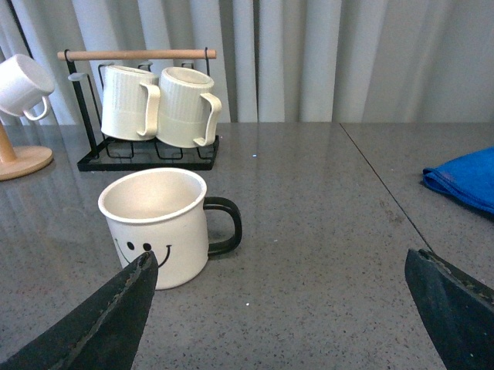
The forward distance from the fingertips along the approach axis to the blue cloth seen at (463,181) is 0.30 m.
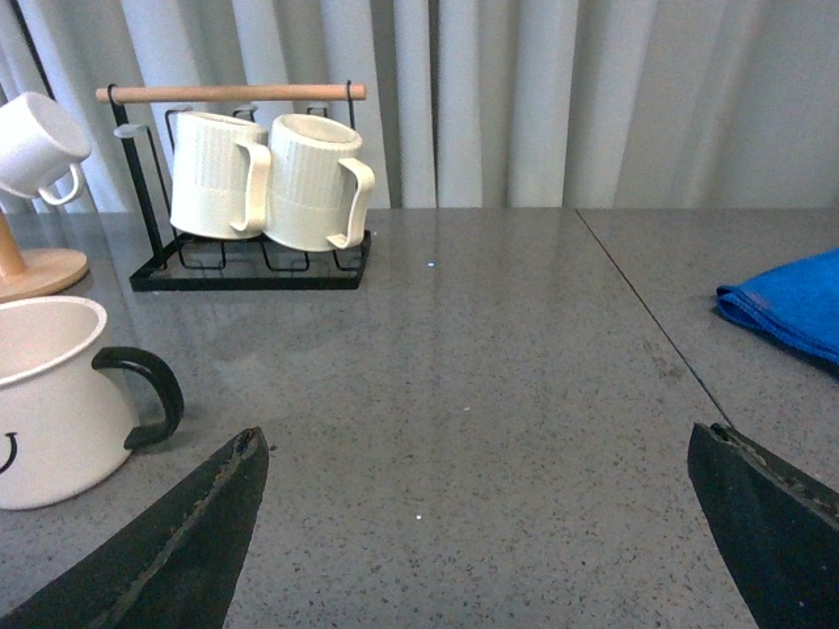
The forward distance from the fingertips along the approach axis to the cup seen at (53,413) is 0.12 m.
